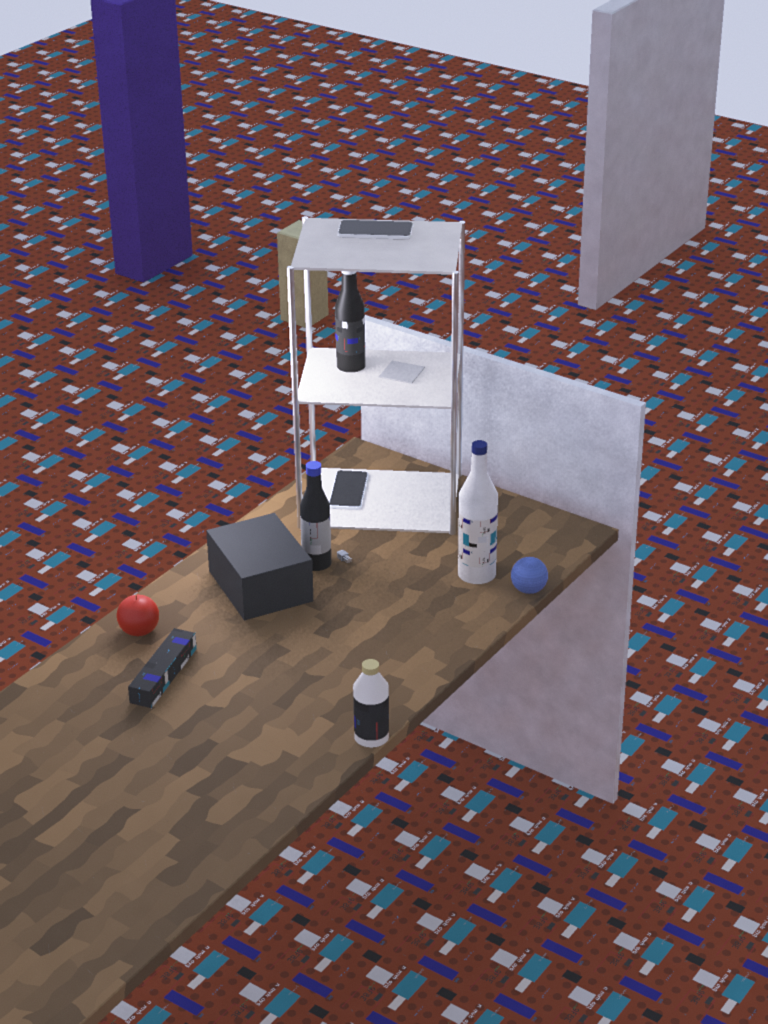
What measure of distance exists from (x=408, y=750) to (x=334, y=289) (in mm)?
2491

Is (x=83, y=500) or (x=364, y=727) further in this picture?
(x=83, y=500)

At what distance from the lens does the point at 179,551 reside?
538.6 cm

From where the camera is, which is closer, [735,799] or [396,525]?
[396,525]

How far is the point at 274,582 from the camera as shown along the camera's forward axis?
3.77m

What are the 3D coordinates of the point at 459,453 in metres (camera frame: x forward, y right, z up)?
(4.196, 0.162, 0.126)

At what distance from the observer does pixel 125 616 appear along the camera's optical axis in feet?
12.16

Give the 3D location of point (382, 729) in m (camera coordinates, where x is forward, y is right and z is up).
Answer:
(3.449, -0.003, -0.384)

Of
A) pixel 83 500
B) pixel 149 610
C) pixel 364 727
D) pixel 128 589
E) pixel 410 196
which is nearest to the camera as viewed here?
pixel 364 727

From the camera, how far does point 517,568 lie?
382.3 cm

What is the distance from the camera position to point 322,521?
387.0 centimetres

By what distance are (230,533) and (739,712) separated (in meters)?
1.54

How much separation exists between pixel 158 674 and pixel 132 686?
0.185 feet

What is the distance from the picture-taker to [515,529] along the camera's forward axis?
4.05 m

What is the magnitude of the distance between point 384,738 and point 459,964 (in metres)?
0.83

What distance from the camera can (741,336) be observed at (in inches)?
253.00

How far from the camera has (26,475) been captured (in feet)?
18.80

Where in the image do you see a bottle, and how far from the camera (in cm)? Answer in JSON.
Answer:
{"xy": [478, 521], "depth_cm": 380.5}
